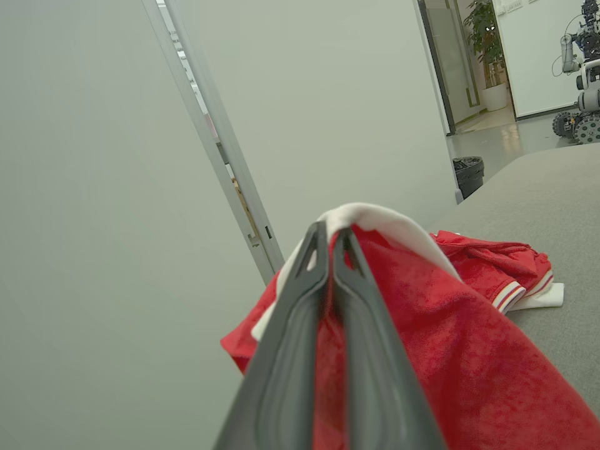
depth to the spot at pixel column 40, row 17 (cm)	54.4
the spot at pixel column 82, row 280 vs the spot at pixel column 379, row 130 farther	spot at pixel column 379, row 130
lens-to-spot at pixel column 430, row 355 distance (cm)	9.8
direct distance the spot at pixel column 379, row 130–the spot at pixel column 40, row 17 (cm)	92.4
